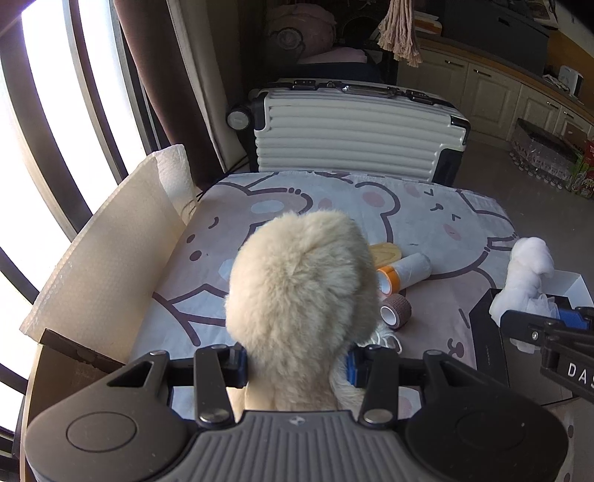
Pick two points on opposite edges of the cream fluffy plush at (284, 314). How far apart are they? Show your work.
Actual span ≈ 7.0 cm
Edges: (226, 316), (378, 312)
Span in the image = √((378 − 226)² + (316 − 312)²) = 152 px
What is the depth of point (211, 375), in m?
0.080
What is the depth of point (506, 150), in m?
1.156
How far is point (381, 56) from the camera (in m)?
0.883
